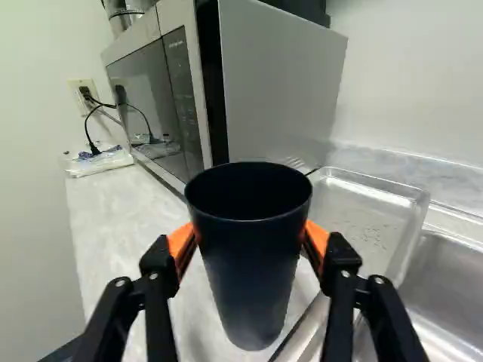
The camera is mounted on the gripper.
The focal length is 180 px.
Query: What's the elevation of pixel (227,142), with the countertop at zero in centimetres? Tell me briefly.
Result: Its height is 15.7 centimetres.
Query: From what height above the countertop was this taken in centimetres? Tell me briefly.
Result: It's 22.1 centimetres up.
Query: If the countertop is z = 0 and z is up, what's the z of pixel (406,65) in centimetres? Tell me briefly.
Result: Its height is 26.2 centimetres.
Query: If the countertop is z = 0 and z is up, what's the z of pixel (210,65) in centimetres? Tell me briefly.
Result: It's 24.5 centimetres up.
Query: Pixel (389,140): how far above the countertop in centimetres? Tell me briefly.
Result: Its height is 10.4 centimetres.
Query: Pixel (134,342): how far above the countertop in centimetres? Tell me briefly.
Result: It's 0.0 centimetres up.
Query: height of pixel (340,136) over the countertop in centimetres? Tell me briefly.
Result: It's 9.5 centimetres up.
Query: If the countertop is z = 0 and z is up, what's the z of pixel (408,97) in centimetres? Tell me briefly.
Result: Its height is 20.0 centimetres.
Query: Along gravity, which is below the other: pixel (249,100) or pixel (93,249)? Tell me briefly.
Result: It's pixel (93,249).
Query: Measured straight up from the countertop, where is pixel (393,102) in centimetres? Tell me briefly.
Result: It's 18.7 centimetres up.
